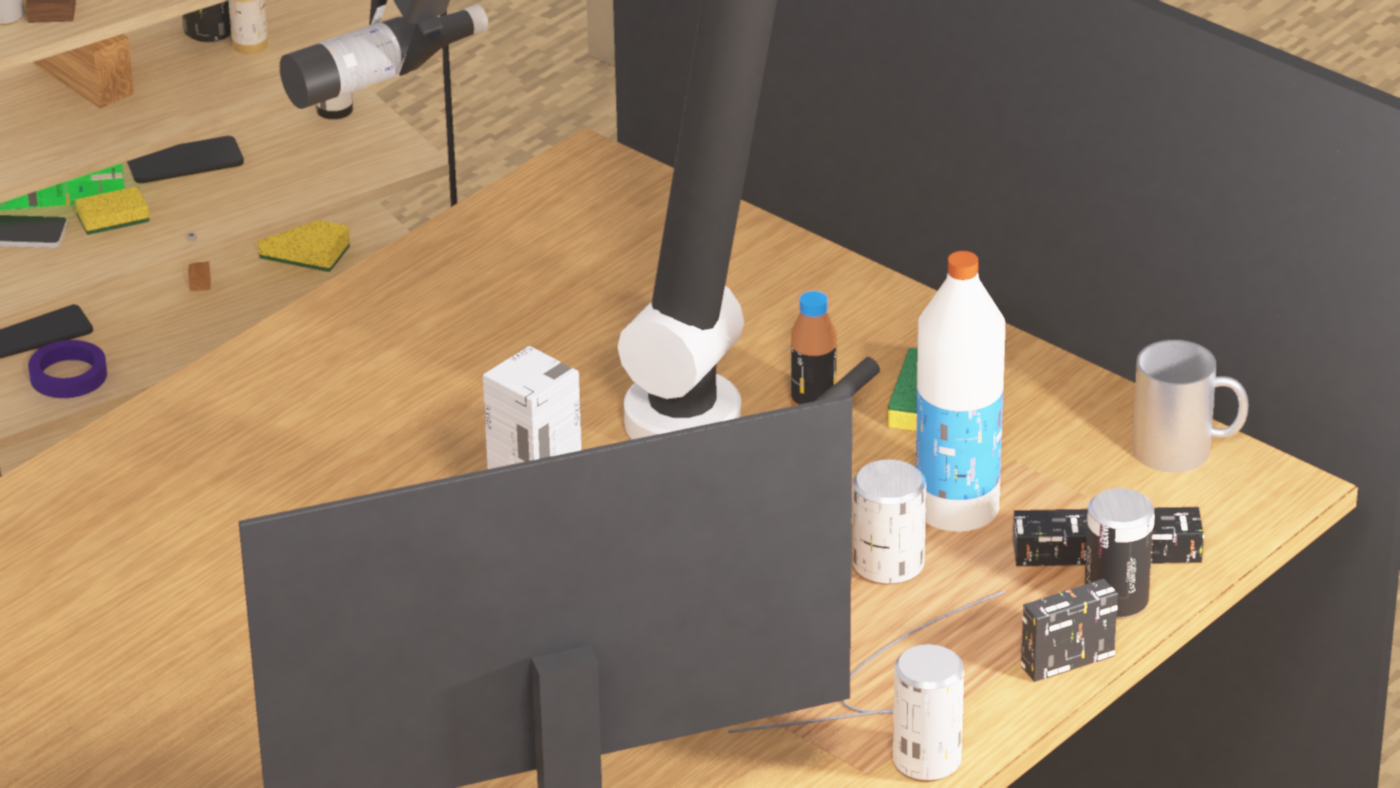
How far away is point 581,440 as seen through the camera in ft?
15.391

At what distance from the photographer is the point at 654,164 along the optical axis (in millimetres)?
5137

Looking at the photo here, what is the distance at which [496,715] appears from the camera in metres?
3.973

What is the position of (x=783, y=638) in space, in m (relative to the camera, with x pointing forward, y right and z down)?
(4.032, 0.077, 0.226)

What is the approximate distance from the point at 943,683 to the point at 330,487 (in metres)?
0.801

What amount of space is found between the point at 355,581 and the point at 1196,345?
1162mm

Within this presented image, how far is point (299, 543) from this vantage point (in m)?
3.792

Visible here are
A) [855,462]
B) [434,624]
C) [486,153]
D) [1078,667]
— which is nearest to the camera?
[434,624]

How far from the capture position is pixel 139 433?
4.713m

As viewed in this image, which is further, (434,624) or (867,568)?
(867,568)

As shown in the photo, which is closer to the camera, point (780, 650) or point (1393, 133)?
point (780, 650)

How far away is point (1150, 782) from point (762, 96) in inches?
36.60

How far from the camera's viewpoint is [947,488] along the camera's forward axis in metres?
4.520

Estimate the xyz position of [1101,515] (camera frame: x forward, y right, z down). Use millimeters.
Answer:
(4367, 401, 121)

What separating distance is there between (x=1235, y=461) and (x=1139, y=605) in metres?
0.291

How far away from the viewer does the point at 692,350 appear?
15.019 feet

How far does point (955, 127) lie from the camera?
487.3 cm
